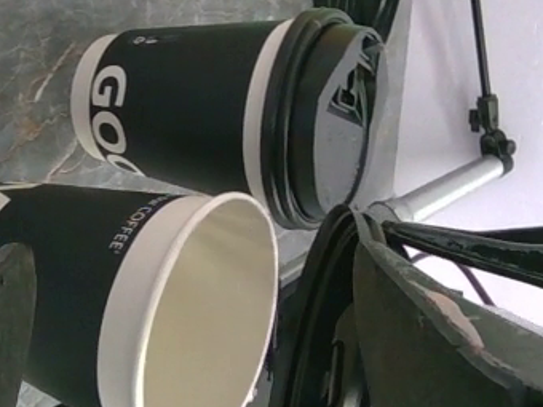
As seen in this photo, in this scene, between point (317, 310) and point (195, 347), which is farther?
point (195, 347)

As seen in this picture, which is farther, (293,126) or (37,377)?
(293,126)

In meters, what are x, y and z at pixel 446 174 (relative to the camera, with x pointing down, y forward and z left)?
(-0.033, 0.791, -0.191)

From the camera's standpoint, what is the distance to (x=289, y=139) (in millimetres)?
247

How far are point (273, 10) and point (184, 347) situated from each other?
298 millimetres

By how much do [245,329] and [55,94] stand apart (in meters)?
0.129

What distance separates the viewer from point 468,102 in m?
0.839

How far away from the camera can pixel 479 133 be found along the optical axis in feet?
2.761

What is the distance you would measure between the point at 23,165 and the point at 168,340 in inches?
3.91

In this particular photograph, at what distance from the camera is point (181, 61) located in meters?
0.269

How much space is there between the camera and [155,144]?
27.8 centimetres

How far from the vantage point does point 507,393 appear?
0.076 m

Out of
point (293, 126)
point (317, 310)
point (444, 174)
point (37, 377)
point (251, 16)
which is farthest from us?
point (444, 174)

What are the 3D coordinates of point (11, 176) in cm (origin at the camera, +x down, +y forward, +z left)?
(-1.1, 27.4, 10.7)

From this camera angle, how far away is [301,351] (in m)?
0.180

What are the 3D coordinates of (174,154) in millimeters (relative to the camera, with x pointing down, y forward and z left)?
(-20, 274, 39)

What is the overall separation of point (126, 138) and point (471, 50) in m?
0.633

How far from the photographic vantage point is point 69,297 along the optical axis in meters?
0.195

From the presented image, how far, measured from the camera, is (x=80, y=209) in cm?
21.8

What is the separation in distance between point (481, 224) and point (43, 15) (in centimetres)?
69.7

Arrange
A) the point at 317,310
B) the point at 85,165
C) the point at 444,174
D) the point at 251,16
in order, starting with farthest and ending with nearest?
the point at 444,174, the point at 251,16, the point at 85,165, the point at 317,310

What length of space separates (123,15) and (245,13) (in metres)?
0.130

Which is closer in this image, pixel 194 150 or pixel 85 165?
pixel 194 150
